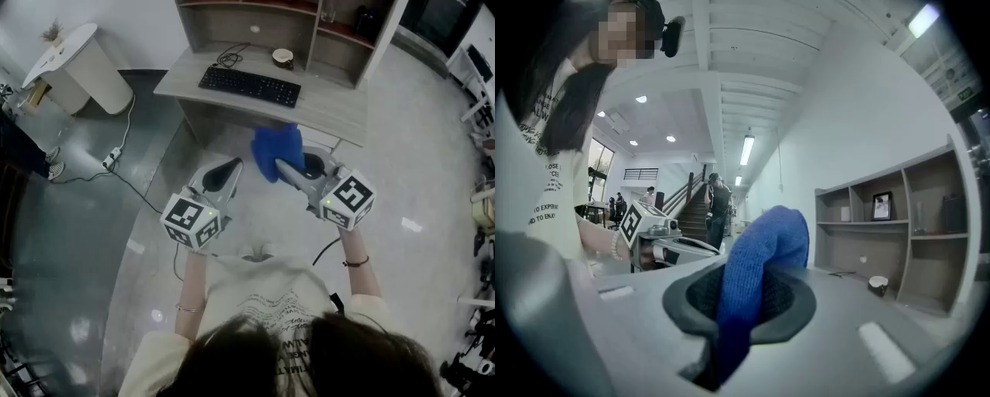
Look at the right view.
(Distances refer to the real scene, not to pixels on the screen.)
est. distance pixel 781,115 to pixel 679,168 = 3.51 m.
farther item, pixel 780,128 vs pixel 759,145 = Pixel 759,145.
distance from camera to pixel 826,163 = 0.92 m.
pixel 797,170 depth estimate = 1.46 m.
